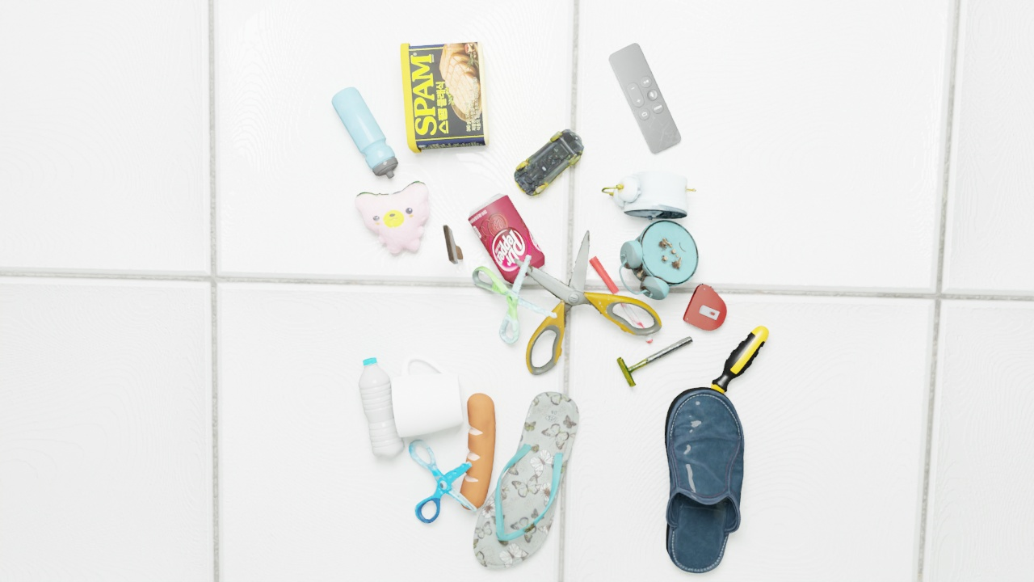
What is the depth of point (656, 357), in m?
1.003
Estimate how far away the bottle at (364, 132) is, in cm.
100.0
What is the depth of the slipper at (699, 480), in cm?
98.9
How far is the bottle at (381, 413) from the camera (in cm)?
102.6
